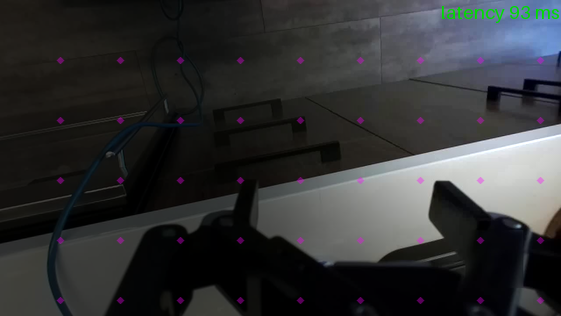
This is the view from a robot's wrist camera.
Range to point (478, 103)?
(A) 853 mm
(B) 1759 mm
(A)
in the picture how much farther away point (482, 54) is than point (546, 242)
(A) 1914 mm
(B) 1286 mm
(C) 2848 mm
(B)
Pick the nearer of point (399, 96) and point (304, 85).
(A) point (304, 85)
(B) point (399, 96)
(B)
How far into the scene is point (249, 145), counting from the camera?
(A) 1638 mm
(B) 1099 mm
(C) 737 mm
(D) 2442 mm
(C)
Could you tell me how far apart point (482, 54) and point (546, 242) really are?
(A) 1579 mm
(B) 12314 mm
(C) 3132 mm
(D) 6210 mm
(A)
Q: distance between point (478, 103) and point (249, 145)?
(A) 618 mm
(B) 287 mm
(A)
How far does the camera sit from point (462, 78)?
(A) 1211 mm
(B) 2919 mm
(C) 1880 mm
(A)
